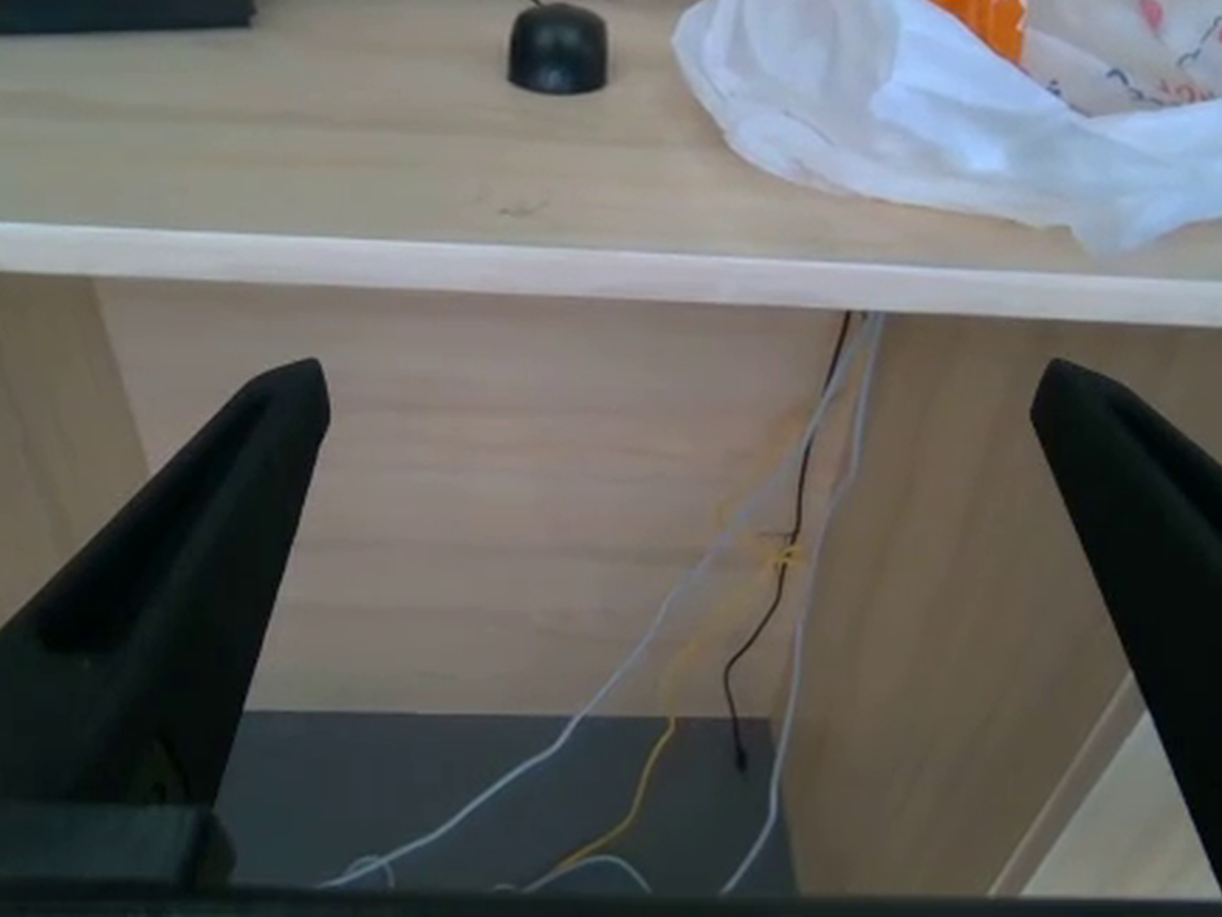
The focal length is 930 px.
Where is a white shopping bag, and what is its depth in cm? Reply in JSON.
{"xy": [1124, 139], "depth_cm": 31.6}
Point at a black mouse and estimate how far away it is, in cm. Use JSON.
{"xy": [554, 43], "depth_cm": 45.7}
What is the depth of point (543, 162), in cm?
38.5
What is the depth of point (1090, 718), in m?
0.541
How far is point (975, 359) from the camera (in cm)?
68.5
